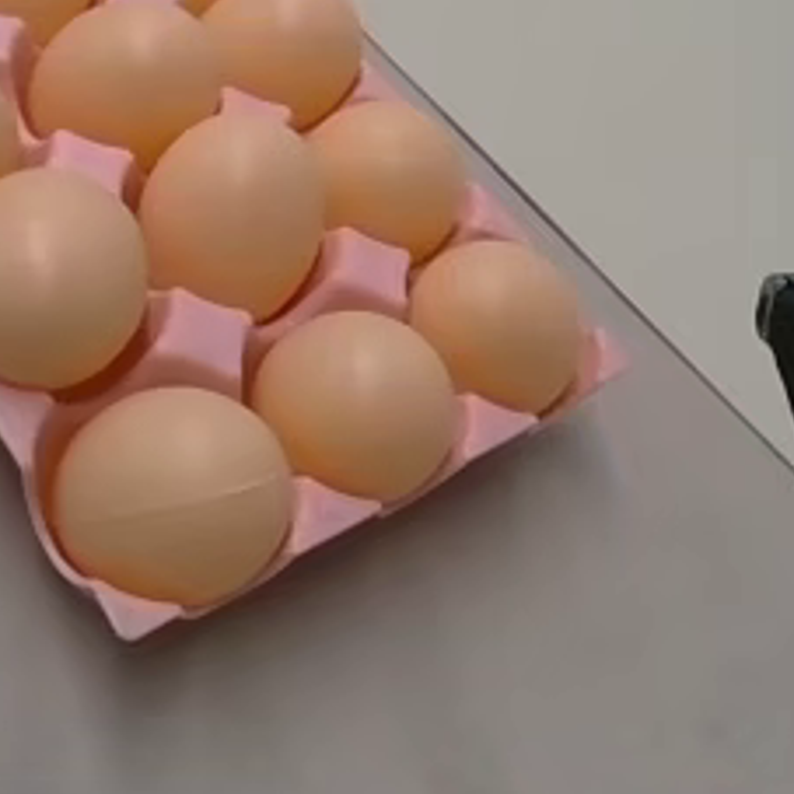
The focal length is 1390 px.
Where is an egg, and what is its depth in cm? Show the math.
Position in the image: (173, 491)
Edges: (63, 457), (289, 532)
Span in pixels = sqrt((289 - 63)^2 + (532 - 457)^2) = 238 px
Real span: about 4.2 cm
Distance = focal length * real span / span in pixels = 1390 * 4.2 / 238 = 24.5 cm
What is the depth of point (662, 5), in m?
0.496
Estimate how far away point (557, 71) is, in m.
0.445
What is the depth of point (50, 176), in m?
0.268
